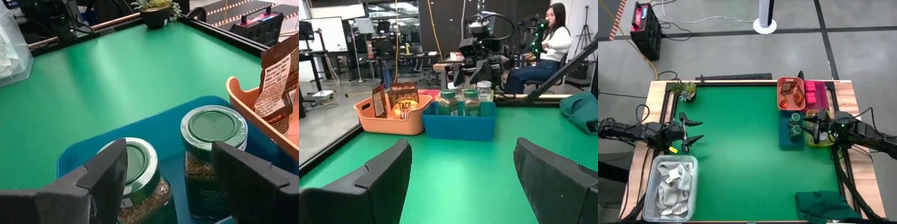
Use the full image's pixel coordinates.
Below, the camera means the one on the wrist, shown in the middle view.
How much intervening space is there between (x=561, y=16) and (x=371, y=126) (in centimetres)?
246.2

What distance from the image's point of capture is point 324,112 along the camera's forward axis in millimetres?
3589

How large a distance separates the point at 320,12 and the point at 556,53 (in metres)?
5.102

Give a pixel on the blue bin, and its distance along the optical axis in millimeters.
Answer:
[459, 124], 515 millimeters

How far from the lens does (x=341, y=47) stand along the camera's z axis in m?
4.668

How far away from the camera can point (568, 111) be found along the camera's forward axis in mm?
640

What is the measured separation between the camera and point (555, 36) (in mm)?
2240

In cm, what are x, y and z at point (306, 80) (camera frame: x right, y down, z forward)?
(-357.3, -79.4, 495.4)

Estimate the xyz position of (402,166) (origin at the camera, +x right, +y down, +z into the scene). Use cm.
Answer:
(-2.0, 2.3, 8.4)

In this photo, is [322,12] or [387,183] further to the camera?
[322,12]

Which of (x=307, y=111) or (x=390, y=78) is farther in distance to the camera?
(x=390, y=78)

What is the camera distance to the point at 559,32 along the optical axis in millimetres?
2230

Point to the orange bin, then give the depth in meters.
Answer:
(392,122), 0.560 meters

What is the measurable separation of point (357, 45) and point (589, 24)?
16.561 feet

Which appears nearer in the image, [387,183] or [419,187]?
[387,183]

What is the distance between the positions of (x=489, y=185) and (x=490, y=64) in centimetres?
35.7

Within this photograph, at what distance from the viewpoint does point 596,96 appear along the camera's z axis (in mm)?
716

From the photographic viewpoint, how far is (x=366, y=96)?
175.23 inches

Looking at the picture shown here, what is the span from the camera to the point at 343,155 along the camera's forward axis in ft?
1.551
